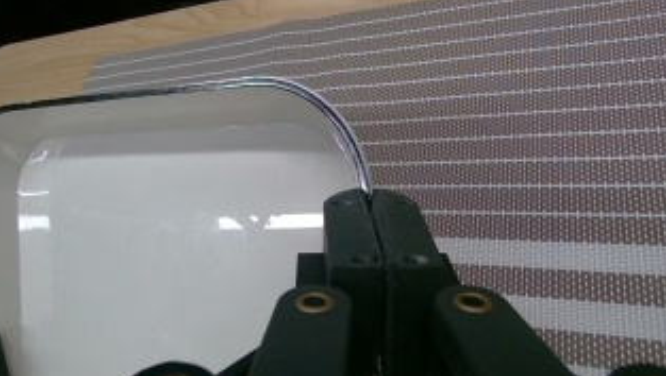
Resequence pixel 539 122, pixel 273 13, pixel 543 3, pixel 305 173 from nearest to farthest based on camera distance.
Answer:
pixel 305 173 → pixel 539 122 → pixel 543 3 → pixel 273 13

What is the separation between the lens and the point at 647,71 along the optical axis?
198 mm

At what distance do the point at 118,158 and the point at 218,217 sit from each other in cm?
4.7

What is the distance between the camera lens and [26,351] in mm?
169

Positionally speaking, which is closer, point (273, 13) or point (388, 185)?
point (388, 185)

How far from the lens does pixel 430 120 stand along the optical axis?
8.95 inches

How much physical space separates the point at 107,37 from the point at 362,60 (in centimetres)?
25.1

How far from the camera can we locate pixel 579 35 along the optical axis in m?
0.220

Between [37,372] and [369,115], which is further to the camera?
[369,115]

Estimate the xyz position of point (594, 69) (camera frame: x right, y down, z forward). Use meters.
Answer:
(0.117, -0.053, 0.208)

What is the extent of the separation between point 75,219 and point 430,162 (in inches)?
5.85

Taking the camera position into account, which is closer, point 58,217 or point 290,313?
point 290,313

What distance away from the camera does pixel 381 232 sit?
0.086m

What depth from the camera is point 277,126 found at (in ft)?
0.448

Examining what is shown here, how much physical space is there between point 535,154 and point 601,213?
0.037 meters

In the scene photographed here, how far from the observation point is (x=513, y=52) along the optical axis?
0.229 metres

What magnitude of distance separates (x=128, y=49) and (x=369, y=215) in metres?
0.346

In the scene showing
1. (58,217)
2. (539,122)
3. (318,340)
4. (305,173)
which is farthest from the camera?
(539,122)

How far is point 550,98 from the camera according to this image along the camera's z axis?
0.685ft

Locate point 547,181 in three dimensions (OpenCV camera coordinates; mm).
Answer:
(88, -3, 190)

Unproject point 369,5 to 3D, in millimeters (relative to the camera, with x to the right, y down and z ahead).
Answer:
(22, -113, 288)

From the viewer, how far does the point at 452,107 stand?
0.226 meters

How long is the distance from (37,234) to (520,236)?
7.20 inches
